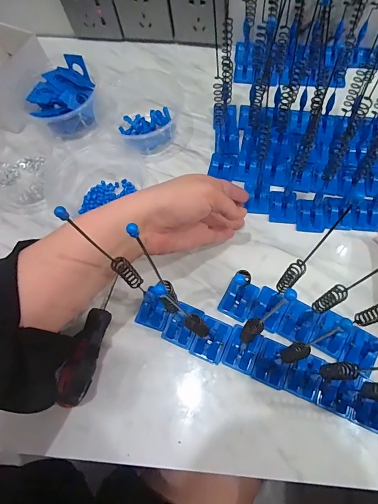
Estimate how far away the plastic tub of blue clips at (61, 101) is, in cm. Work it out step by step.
Edges: (65, 54), (65, 138)
Physical size ≈ 12.0 cm
Apparent size = 138 - 54 = 84 px
Focal length ≈ 330 px
Depth = focal length * physical size / apparent size = 330 * 12.0 / 84 = 47.1 cm
